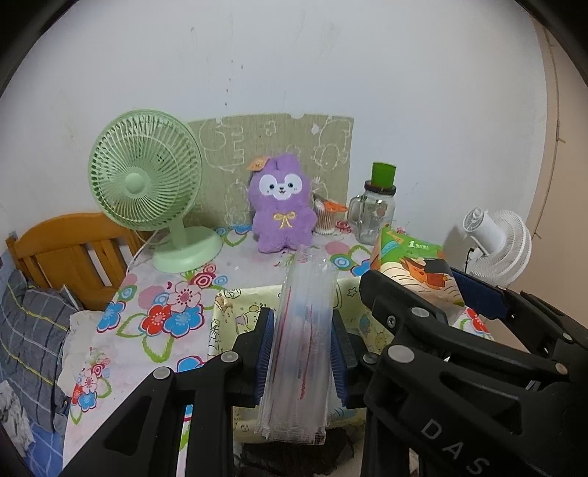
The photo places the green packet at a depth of 4.9 in.
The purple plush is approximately 4.8 in in width.
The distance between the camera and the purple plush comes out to 18.2 in.
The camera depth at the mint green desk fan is 10.3 in.
